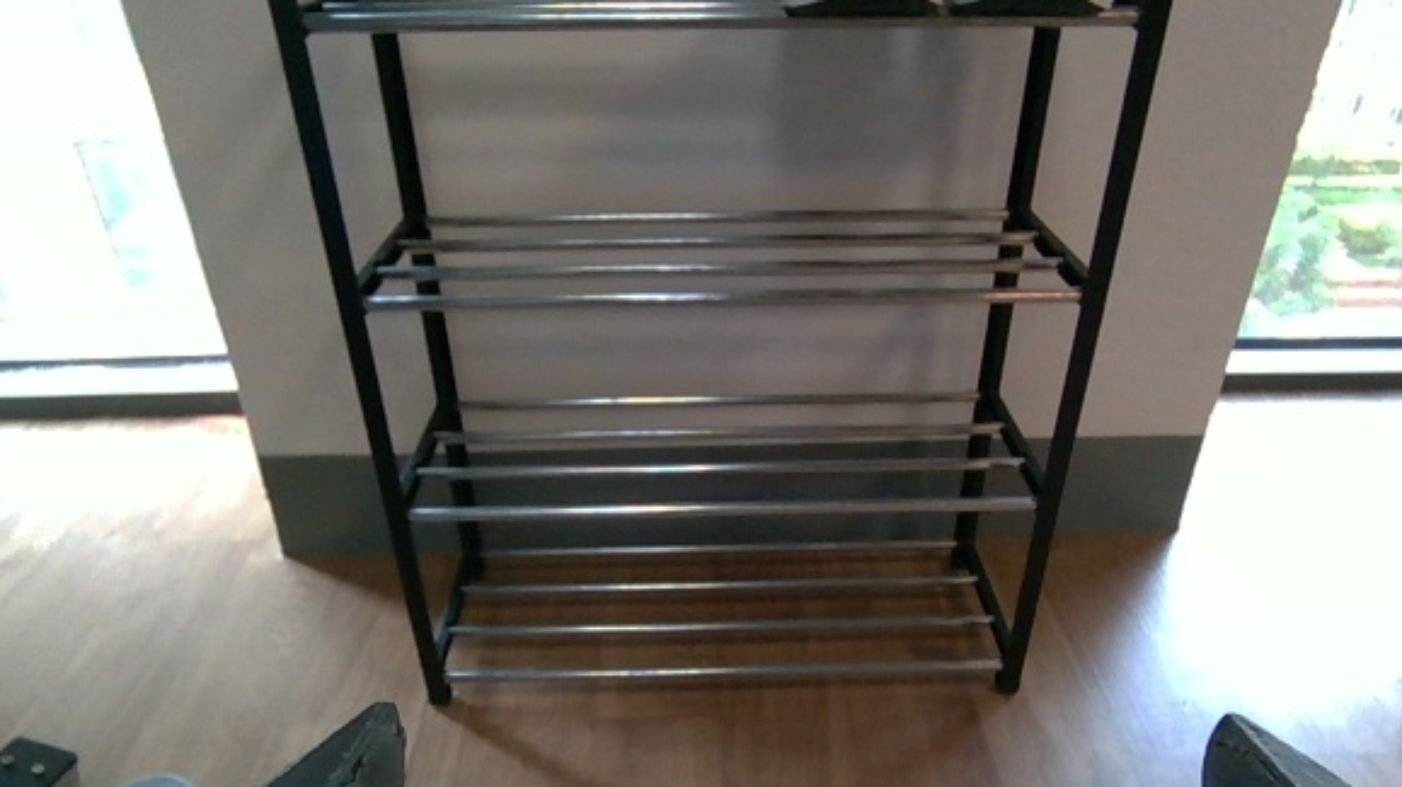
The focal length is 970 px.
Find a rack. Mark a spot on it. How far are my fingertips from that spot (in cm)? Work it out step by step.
Where the fingertips would meet: pixel (802, 738), depth ≈ 10.0 cm
Rack: pixel (853, 546), depth ≈ 98.5 cm
Forward = object depth − fingertip depth = 98.5 − 10.0 = 88.5 cm
Right of the fingertips ≈ 12.1 cm
Down from the fingertips ≈ 0.2 cm
Straight-line distance = √(forward² + right² + down²) = √(88.5² + 12.1² + 0.2²) = 89.3 cm
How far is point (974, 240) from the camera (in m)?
0.80
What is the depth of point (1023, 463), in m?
0.82
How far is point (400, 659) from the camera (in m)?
0.85
